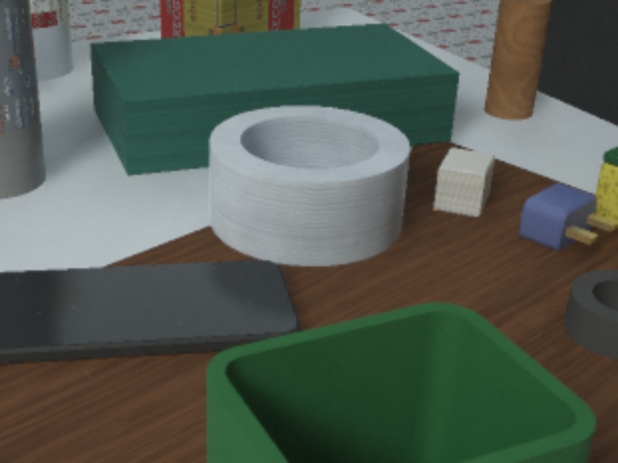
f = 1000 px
**Question:** What is the depth value of the surface at (263, 332)?
**Answer:** The depth is 44.8 cm.

**Question:** With the charger at (561, 217) as zero, what's the depth of the cylinder at (517, 54)?
**Answer:** By about 17.2 cm.

**Question:** Depth of the surface at (261, 322) from the viewer?
**Answer:** 45.6 cm.

